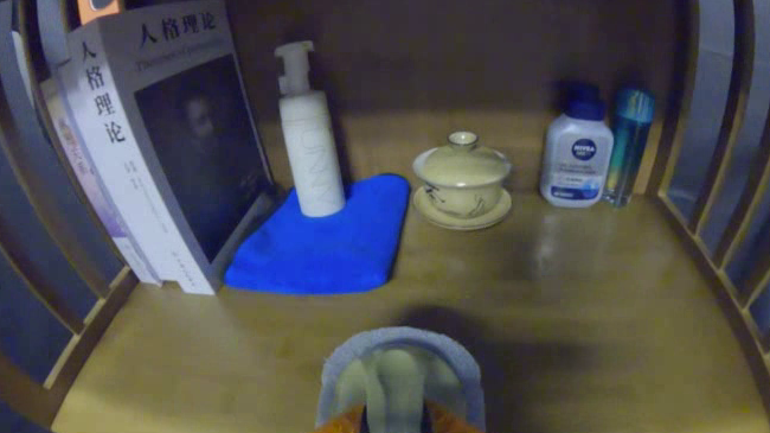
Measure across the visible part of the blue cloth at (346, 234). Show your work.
Actual span ≈ 12.6 cm
Edges: (252, 234), (399, 234)
Span in pixels = 399 - 252 = 147 px
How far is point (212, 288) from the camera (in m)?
0.29
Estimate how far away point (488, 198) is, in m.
0.30
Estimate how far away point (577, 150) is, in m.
0.30
